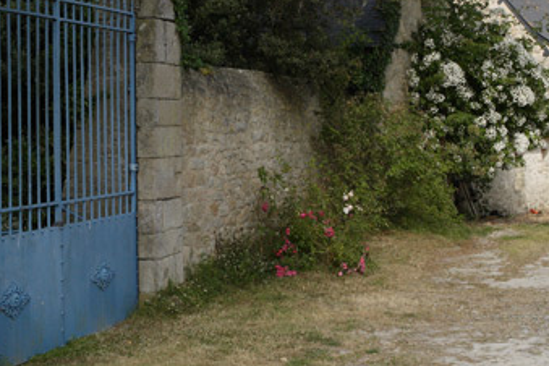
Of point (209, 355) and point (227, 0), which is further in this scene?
point (227, 0)

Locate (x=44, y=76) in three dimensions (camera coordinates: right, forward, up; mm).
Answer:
(-1577, 5990, 728)

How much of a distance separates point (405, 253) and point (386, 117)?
1.98 m

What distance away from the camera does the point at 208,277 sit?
330 inches

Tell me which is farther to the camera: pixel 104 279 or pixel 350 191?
pixel 350 191

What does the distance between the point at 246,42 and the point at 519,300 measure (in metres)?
4.26

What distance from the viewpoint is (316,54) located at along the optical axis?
10422mm

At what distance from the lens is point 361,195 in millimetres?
10629

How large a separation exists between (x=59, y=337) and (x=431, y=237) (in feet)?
24.0

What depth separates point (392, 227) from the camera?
12.7 m

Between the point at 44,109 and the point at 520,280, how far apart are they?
5607mm

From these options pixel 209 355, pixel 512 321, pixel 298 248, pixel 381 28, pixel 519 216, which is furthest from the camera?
pixel 519 216

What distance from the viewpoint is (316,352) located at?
6.47 metres

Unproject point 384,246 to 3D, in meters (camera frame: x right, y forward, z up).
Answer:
(1.34, 11.37, -0.79)

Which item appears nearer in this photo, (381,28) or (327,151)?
(327,151)

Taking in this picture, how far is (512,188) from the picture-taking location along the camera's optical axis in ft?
54.6

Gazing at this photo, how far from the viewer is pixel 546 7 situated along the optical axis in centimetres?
2119

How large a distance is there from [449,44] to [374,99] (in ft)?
10.2

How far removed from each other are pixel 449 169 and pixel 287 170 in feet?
11.7

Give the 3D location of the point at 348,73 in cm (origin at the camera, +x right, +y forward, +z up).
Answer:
(94, 1160, 140)

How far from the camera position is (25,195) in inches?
241

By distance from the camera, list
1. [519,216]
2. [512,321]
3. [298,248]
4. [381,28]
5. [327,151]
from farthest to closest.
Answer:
[519,216], [381,28], [327,151], [298,248], [512,321]

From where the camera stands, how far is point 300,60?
33.6 ft
